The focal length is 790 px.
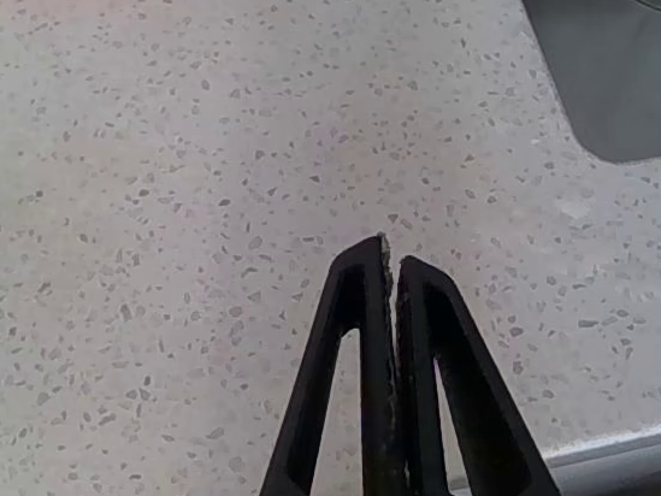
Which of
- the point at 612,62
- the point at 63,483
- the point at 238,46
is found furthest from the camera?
the point at 612,62

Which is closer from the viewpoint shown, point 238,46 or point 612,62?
point 238,46

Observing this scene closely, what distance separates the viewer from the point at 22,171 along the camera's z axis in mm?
288

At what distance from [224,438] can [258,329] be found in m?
0.039

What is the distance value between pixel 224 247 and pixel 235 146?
0.042 m

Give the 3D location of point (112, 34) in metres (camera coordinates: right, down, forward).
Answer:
(-0.087, -0.085, 0.317)

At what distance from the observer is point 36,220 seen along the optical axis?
0.918 feet

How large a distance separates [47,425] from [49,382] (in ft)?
0.048

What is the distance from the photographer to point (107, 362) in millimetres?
259

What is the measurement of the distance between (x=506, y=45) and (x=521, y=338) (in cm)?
12.6

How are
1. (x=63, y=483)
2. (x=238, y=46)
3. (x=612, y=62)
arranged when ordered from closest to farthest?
(x=63, y=483) < (x=238, y=46) < (x=612, y=62)

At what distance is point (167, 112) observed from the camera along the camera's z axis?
0.302 metres

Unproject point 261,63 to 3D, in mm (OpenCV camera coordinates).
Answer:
(-27, -72, 314)

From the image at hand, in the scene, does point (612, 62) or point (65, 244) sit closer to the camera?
point (65, 244)

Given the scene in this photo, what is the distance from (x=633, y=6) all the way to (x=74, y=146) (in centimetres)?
50.1

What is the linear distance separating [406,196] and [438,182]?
14 millimetres

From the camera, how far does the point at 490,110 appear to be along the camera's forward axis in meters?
0.310

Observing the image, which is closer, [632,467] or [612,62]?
[632,467]

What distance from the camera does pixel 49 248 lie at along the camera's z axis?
0.905 ft

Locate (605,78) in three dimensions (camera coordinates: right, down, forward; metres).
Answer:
(0.205, -0.126, 0.604)

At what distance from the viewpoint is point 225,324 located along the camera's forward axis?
0.873 ft

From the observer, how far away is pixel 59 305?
10.51 inches

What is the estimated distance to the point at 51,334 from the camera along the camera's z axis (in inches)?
10.33
